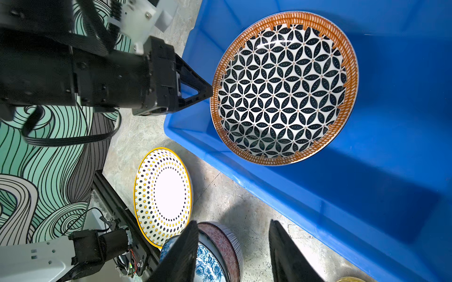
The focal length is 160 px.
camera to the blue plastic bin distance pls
about 19.6 centimetres
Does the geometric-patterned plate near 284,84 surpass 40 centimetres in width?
no
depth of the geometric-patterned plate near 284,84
about 24.4 centimetres
